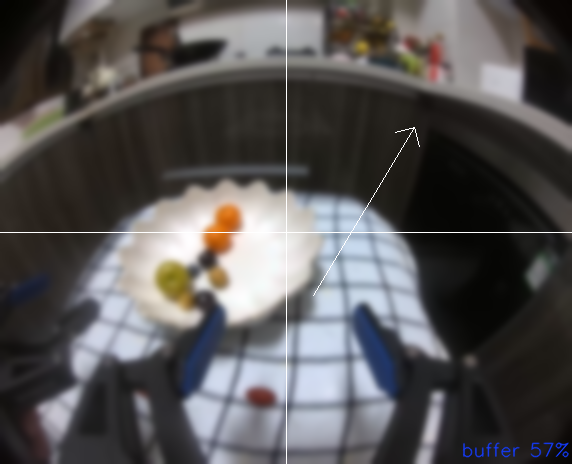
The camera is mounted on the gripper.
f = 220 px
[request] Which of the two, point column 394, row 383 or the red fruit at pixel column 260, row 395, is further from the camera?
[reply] the red fruit at pixel column 260, row 395
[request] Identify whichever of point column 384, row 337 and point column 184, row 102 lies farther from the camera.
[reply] point column 184, row 102
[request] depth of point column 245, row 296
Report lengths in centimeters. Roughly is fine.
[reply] about 27cm
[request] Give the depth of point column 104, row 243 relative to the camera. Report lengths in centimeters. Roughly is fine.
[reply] about 33cm
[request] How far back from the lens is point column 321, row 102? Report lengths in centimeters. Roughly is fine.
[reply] about 57cm
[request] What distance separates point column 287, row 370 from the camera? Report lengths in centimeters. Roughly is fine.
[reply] about 20cm
